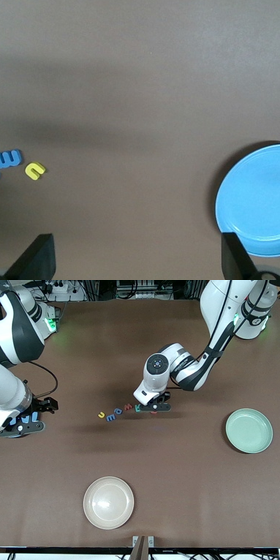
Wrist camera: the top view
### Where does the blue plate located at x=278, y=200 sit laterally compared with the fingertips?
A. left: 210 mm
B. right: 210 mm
B

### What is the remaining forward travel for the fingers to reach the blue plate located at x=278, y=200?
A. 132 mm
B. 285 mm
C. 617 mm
B

